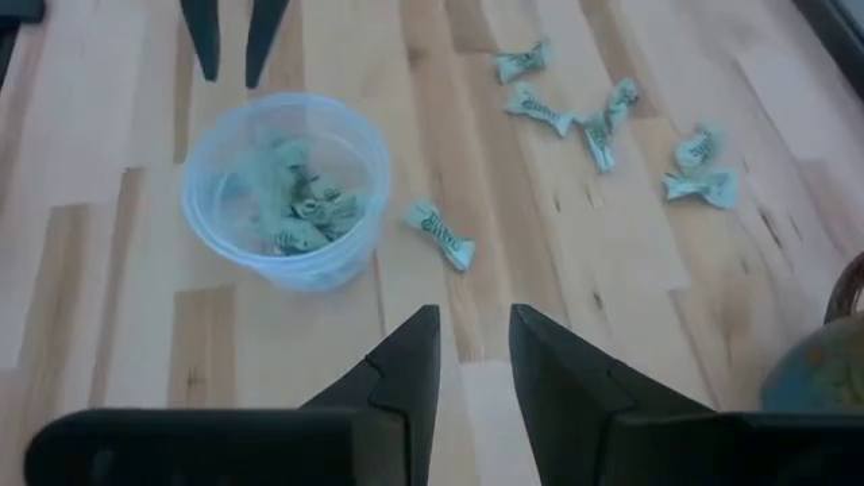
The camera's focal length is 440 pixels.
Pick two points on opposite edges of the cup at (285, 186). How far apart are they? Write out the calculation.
Physical size: about 10.8 cm
Endpoints: (185, 160), (382, 213)
Size in the image = sqrt((382 - 185)^2 + (213 - 160)^2) = 204 px
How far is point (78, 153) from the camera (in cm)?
32.3
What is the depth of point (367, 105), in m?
0.356
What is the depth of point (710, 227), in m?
0.330
